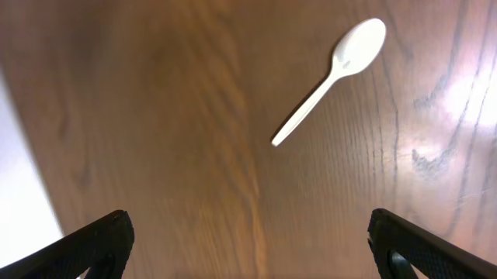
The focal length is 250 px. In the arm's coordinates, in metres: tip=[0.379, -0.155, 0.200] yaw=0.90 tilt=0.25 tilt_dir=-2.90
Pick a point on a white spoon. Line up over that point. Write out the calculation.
White spoon: at (359, 46)
Going straight down, the gripper lands at: (283, 119)
Error right in the picture ≈ 0.075 m
Error up in the picture ≈ 0.081 m
Picture right, in the arm's axes = (cos(yaw), sin(yaw)) = (cos(0.90), sin(0.90)) = (0.622, 0.783)
Picture up, in the arm's axes = (-sin(yaw), cos(yaw)) = (-0.783, 0.622)
Move = error right · picture right + error up · picture up = 0.075 · (0.622, 0.783) + 0.081 · (-0.783, 0.622) = (-0.017, 0.109) m
New position = tip + move = (0.379, -0.155) + (-0.017, 0.109) = (0.362, -0.046) m
Distance to move = √((-0.017)² + 0.109²) = 0.110 m
Already lined up (within 0.02 m)? 0.110 ≥ 0.02, so no
